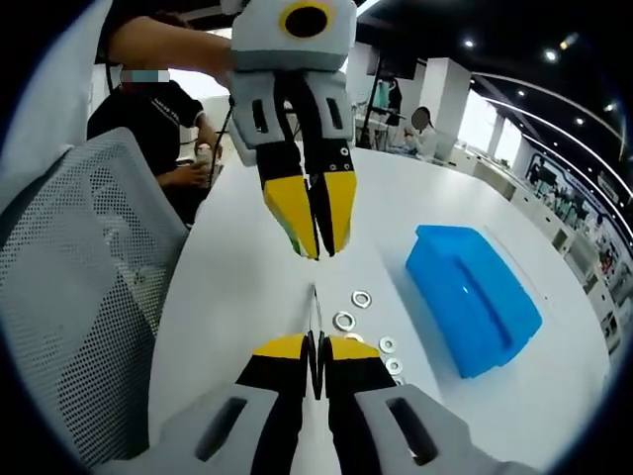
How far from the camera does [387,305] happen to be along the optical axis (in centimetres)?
18.8

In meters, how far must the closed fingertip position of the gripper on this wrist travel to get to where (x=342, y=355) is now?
0.042

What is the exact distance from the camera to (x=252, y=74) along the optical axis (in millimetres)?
96

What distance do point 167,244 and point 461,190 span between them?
76.0 cm

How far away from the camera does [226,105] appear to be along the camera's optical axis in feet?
10.277

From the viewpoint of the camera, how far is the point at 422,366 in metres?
0.139

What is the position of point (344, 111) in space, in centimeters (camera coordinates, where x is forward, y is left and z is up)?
(11.6, -1.7, 8.5)

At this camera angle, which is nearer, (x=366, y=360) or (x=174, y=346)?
(x=366, y=360)

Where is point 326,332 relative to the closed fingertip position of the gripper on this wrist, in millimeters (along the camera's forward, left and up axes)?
(34, -3, -11)

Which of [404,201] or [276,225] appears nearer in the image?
[276,225]

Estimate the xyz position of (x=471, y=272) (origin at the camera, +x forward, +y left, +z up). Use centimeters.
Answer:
(23.4, -21.4, -4.2)

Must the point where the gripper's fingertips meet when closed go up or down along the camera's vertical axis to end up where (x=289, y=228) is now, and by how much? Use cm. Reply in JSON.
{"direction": "up", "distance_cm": 6.9}

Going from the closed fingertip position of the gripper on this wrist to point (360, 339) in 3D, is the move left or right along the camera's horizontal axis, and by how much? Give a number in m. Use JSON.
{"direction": "right", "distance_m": 0.030}

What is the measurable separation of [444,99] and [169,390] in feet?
14.776

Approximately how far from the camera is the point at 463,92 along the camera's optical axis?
2.528 metres

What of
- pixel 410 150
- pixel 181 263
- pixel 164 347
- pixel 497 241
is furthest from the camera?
pixel 410 150

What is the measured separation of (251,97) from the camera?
9.8cm

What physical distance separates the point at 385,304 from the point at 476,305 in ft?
0.427

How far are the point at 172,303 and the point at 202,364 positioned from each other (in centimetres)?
6.5

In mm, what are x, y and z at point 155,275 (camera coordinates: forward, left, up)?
(176, 178, -36)

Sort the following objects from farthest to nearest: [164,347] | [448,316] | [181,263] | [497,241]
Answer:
[497,241], [181,263], [448,316], [164,347]

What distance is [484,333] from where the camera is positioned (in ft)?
0.378

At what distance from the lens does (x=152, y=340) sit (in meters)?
0.131

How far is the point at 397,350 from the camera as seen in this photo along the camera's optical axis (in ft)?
0.495

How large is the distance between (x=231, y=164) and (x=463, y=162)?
10.770ft

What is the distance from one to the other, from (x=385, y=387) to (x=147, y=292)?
22.1cm
